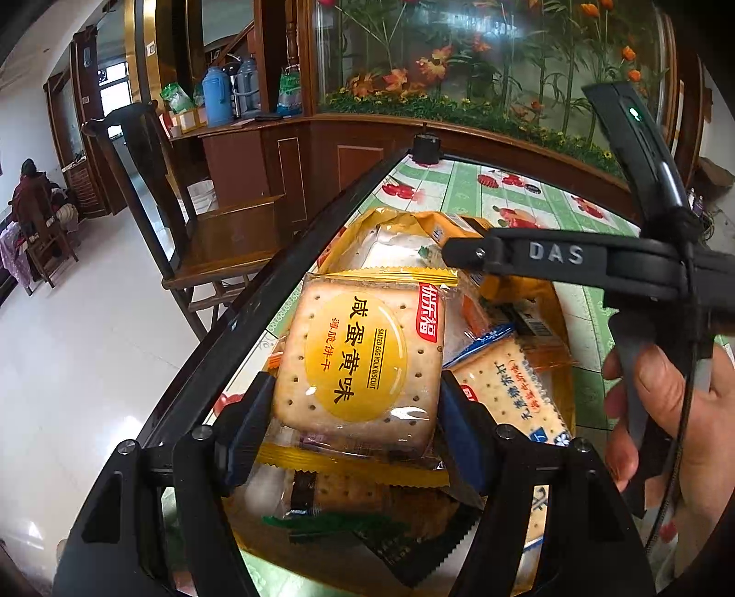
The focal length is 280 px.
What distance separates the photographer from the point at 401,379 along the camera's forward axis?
0.342 ft

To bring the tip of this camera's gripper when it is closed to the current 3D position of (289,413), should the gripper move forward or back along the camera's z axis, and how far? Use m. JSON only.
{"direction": "back", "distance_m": 0.029}

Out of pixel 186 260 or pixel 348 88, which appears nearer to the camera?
pixel 186 260

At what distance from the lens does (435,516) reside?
10.0 cm

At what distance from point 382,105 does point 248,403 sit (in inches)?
52.55

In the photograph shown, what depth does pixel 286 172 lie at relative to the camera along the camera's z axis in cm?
130.6

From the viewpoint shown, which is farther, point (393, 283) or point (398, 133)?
point (398, 133)

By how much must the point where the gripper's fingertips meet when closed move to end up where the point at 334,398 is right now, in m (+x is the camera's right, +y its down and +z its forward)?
(-0.007, 0.002, -0.028)

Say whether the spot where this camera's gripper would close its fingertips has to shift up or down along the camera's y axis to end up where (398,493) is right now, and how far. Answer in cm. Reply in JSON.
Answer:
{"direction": "down", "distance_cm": 5.4}

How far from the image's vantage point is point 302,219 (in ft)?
4.961

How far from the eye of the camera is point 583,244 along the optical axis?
7.1 cm

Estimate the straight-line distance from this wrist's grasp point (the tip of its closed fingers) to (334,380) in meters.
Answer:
0.025

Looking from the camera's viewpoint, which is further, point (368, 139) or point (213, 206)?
point (213, 206)

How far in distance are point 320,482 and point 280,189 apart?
1.460 meters

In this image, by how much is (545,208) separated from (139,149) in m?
0.993

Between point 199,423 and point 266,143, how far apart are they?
134.4 cm

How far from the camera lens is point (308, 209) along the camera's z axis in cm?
148.7

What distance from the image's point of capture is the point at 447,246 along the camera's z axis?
15.9cm

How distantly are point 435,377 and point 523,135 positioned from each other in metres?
1.325

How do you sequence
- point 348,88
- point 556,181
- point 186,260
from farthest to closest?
point 348,88
point 556,181
point 186,260

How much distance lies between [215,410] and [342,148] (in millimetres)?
1323

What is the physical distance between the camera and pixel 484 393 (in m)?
0.117

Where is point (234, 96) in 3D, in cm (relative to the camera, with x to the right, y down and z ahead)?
(-64.1, -110.9, 113.4)

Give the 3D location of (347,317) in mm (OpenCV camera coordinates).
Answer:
(-3, 7, 121)

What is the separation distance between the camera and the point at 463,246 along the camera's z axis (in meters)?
0.143

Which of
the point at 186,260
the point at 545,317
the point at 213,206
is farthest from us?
the point at 213,206

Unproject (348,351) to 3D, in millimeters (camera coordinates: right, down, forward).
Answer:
(-2, 20, 113)
